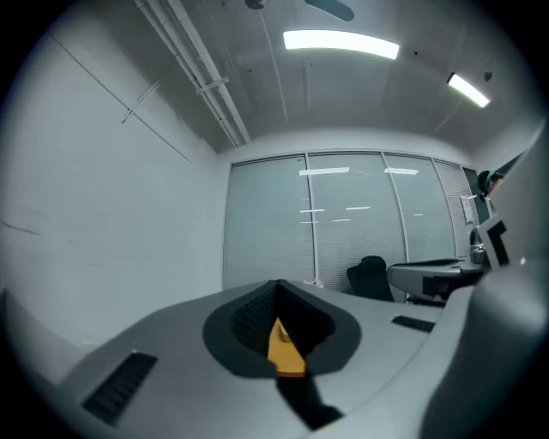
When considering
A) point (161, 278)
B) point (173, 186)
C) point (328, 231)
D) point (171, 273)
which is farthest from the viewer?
point (328, 231)

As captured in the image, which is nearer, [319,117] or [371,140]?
[371,140]

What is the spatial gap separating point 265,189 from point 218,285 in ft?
4.001

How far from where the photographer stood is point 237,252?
1.381 metres

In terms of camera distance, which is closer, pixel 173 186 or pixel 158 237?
pixel 158 237

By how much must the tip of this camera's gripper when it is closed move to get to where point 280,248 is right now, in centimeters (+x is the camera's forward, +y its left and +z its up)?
(122.5, -3.6, -24.8)

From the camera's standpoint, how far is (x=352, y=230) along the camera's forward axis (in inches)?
49.98

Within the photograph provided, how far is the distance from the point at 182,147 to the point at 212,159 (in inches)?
22.19

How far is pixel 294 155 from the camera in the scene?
61.28 inches

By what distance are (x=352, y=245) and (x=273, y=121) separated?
2061 millimetres

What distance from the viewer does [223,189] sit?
5.094 feet

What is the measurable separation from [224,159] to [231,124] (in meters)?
0.488

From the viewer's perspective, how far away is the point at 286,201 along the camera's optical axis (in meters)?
1.441

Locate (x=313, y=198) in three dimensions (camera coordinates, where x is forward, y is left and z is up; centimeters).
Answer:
(140.5, -42.1, 23.6)

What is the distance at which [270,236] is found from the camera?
137.6cm

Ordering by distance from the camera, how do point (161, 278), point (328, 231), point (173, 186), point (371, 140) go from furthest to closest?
point (371, 140) > point (328, 231) > point (173, 186) > point (161, 278)

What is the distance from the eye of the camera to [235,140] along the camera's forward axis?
5.100ft

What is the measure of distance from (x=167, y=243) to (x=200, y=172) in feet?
2.873

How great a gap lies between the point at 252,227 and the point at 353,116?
2379 mm

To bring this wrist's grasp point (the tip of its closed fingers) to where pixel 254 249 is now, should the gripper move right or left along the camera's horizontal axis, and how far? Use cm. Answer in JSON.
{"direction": "left", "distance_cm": 24.0}

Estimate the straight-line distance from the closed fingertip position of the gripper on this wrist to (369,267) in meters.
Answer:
1.250

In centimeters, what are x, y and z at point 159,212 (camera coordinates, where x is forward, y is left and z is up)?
(80.1, 89.1, 5.7)

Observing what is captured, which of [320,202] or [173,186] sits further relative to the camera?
[320,202]

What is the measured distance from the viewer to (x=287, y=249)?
1321 mm

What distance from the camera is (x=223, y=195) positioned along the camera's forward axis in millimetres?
1533

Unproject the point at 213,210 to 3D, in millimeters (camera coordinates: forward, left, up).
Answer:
(1500, 771, 112)

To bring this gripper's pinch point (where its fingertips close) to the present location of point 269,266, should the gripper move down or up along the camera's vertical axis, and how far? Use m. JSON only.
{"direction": "down", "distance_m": 0.436}
